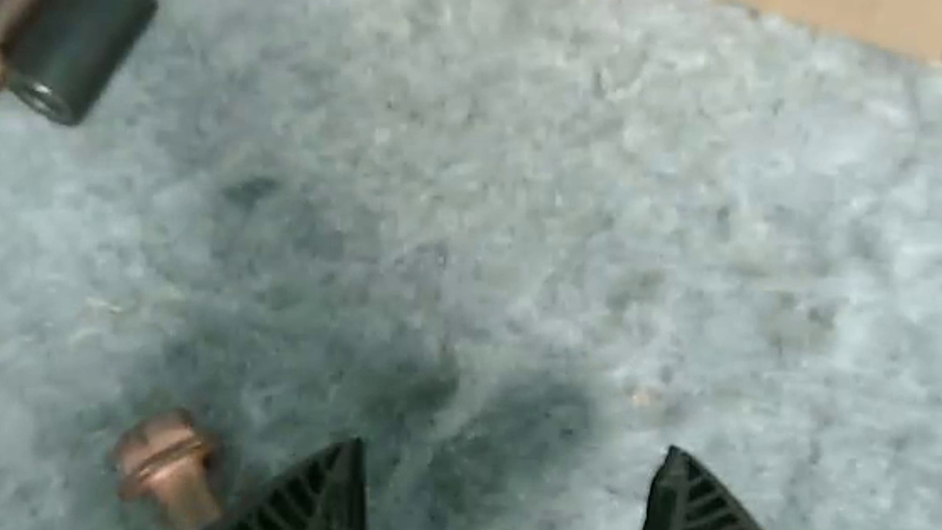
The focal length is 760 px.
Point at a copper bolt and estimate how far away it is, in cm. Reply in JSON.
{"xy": [161, 454], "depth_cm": 13.4}
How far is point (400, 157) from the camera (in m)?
0.168
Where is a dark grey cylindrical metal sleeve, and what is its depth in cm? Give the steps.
Location: (78, 34)
Endpoints: (35, 8), (119, 65)
Size in pixels = sqrt((119 - 35)**2 + (65 - 8)**2) = 102 px
Real size ~ 2.2 cm
Depth = focal length * real size / size in pixels = 760 * 2.2 / 102 = 16.4 cm
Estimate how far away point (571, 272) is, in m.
0.160
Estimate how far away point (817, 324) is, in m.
0.157
